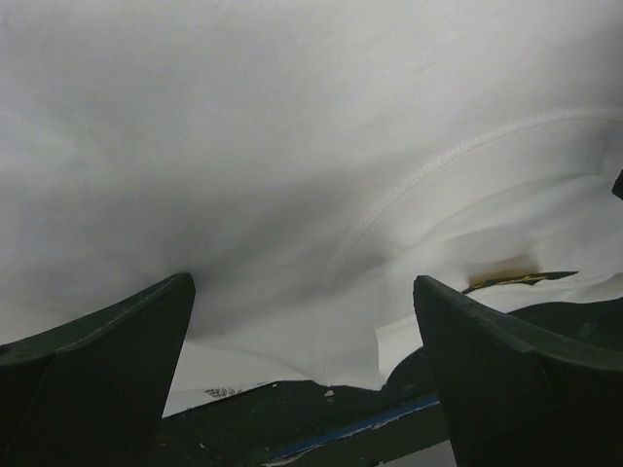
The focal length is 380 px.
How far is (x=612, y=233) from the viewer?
0.608 feet

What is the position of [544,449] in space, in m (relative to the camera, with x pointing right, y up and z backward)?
(0.045, -0.040, -0.070)

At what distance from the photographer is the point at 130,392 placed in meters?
0.100

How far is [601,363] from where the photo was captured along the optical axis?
0.066m

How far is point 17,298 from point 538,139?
7.91 inches

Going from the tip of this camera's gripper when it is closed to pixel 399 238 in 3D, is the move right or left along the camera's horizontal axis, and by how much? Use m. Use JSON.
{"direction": "right", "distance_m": 0.040}

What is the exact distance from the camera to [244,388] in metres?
0.185

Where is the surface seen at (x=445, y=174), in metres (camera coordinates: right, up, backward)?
(0.054, 0.024, -0.145)

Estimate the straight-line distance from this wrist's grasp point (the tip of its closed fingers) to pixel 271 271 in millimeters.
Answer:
13

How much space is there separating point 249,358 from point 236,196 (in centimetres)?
8.2

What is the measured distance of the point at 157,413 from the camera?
118mm

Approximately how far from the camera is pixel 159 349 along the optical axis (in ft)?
0.391

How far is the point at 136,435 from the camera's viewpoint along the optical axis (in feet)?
0.342

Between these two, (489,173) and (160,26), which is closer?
(160,26)

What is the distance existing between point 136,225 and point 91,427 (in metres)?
0.066

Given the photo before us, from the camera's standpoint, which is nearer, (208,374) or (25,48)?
(25,48)

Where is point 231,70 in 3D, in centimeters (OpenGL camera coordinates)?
(-2.1, 4.8, -11.0)

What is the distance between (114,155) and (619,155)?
0.651 feet

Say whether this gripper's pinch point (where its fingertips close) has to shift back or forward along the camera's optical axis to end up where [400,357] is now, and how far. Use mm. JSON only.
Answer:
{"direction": "forward", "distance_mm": 47}

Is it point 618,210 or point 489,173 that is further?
point 618,210

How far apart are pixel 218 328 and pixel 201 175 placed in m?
0.069

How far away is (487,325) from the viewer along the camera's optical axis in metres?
0.092

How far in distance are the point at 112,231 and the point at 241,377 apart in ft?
0.302

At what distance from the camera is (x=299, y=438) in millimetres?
220

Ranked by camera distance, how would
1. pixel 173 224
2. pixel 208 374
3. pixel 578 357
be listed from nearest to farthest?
pixel 578 357
pixel 173 224
pixel 208 374

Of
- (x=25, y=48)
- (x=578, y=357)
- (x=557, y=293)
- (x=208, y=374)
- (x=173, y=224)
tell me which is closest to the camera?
(x=578, y=357)

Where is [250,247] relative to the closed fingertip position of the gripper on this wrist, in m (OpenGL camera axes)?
(-0.019, 0.014, 0.005)
